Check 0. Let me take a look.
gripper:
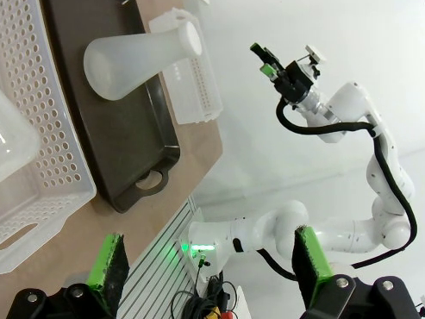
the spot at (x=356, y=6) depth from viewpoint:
1.4 metres.
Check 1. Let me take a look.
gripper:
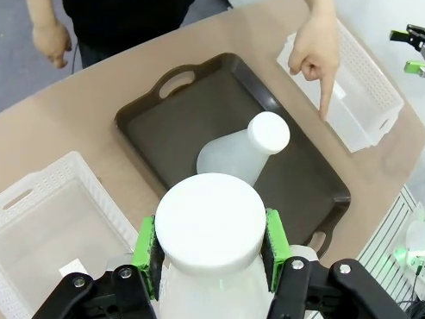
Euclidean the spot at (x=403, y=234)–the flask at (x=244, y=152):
0.8 metres.
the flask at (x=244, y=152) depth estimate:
0.4 metres.
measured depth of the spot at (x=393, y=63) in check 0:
1.4 metres.
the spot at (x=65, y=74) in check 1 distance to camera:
1.3 metres.
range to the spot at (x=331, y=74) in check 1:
0.4 metres.
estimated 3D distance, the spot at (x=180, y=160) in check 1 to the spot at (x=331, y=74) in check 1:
0.3 metres.
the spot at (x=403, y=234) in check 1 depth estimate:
0.8 metres.
